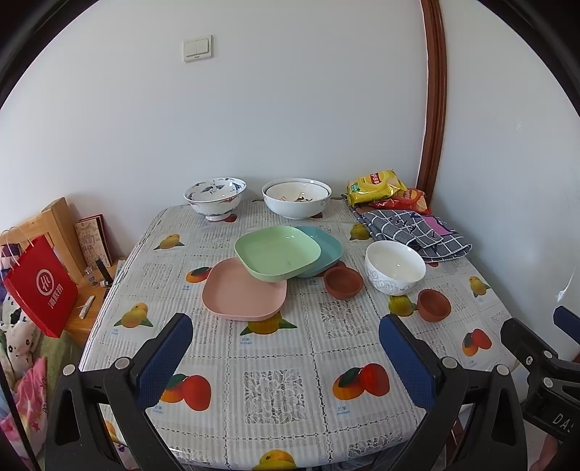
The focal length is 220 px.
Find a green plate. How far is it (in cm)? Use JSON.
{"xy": [276, 252], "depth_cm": 43.8}
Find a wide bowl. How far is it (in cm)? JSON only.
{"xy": [393, 267], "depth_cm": 41.4}
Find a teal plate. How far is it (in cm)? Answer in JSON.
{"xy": [331, 247], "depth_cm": 48.2}
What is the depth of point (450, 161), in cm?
59.5
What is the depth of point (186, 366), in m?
0.27
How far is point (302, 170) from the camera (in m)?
0.70
